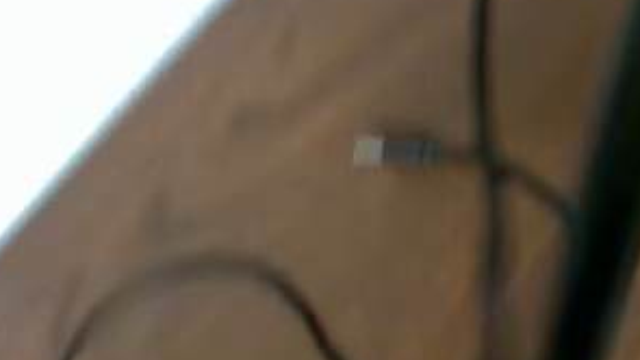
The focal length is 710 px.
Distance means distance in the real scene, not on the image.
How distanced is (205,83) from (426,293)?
18.8 cm

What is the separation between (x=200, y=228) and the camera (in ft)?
1.271

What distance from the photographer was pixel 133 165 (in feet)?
1.409

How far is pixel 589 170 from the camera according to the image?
27.6 centimetres

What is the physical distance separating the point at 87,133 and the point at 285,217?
14.9 centimetres

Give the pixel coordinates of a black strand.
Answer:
(625, 189)

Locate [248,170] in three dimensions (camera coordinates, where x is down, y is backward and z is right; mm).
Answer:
(-4, -380, -35)

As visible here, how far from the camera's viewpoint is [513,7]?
1.045ft

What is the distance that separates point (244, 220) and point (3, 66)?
141mm

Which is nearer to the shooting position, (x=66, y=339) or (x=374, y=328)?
(x=374, y=328)

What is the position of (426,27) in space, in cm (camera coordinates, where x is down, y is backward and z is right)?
(-7.3, -34.3, 5.2)

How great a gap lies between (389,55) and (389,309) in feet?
0.408

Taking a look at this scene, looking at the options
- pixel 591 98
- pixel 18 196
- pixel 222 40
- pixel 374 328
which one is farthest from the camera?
pixel 18 196

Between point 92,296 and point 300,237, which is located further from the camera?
point 92,296

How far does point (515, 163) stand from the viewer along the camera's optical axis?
0.970ft

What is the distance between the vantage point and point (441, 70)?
13.03 inches

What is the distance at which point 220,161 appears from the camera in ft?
1.288

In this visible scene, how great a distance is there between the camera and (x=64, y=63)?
401 mm
